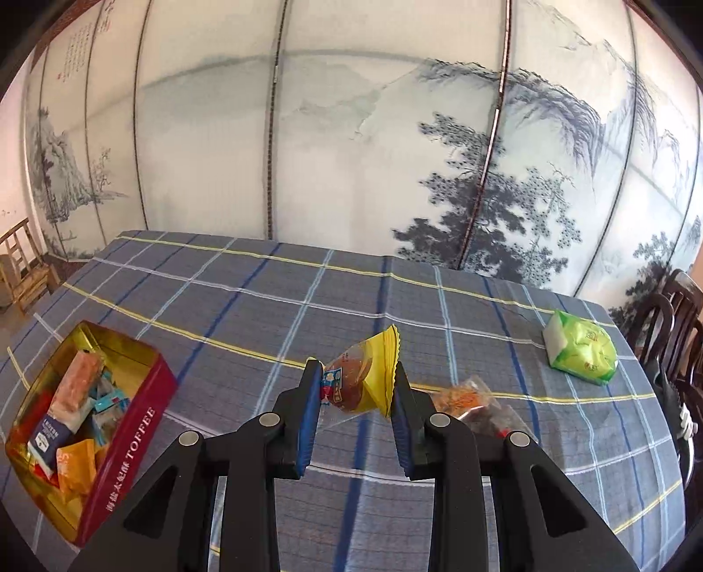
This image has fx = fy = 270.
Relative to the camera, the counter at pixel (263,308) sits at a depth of 36.5cm.
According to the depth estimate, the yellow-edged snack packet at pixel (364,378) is 10.5cm from the camera.
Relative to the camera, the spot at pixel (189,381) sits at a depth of 25.2cm.
